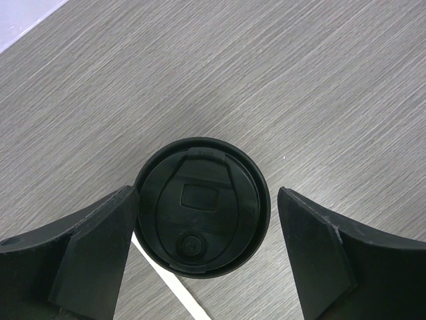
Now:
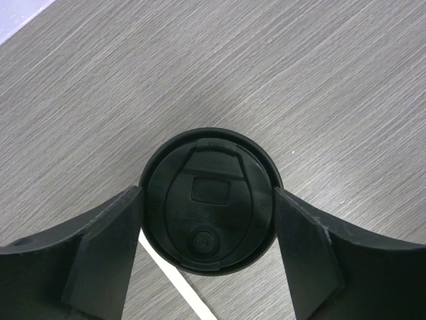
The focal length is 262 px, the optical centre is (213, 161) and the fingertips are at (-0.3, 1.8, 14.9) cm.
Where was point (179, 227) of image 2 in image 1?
[169, 230]
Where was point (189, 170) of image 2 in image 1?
[180, 177]
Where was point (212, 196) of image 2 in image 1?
[201, 202]
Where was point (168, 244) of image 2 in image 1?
[158, 246]
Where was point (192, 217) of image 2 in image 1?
[181, 221]
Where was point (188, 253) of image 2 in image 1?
[176, 256]
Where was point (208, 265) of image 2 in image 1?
[194, 268]
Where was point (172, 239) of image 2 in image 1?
[162, 241]
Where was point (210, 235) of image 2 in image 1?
[197, 239]
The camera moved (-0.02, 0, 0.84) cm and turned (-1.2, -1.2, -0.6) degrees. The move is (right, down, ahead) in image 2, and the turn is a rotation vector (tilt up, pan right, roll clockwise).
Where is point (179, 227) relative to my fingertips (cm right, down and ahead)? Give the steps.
In image 1: (169, 230)
Lens distortion: small
Without the rotation = (169, 230) rotated by (1.2, 1.2, 0.6) degrees = (174, 224)
Shift in x = 174 - 179 = -5 px, too small to triangulate
Estimated depth ~ 14.5 cm
Right of the camera = (x - centre x) * depth / focal length = (179 - 213) * 14.5 / 262 = -1.9 cm
Down from the camera = (y - centre y) * depth / focal length = (227 - 161) * 14.5 / 262 = 3.7 cm
From the fingertips = (right, down, depth) - fingertips = (-1.9, 3.7, 14.5) - (-0.3, 1.8, 14.9) = (-1.6, 1.9, -0.4) cm
Is that point where the fingertips would close? yes
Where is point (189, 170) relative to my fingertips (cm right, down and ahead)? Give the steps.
In image 1: (180, 177)
Lens distortion: small
Without the rotation = (180, 177) rotated by (1.2, 1.2, 0.6) degrees = (185, 171)
Shift in x = 185 - 189 = -4 px, too small to triangulate
Estimated depth ~ 14.5 cm
Right of the camera = (x - centre x) * depth / focal length = (189 - 213) * 14.5 / 262 = -1.3 cm
Down from the camera = (y - centre y) * depth / focal length = (170 - 161) * 14.5 / 262 = 0.5 cm
From the fingertips = (right, down, depth) - fingertips = (-1.3, 0.5, 14.5) - (-0.3, 1.8, 14.9) = (-1.0, -1.3, -0.4) cm
Is that point where the fingertips would close? maybe
